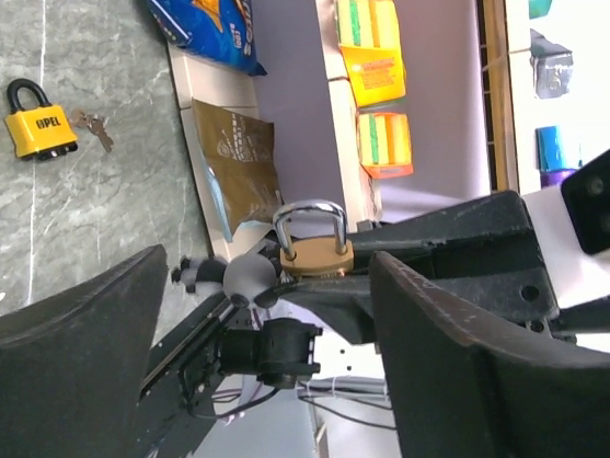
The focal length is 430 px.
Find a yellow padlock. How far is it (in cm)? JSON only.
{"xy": [38, 129], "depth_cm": 35.3}
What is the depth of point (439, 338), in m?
0.082
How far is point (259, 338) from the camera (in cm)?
58.9
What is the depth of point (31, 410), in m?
0.071
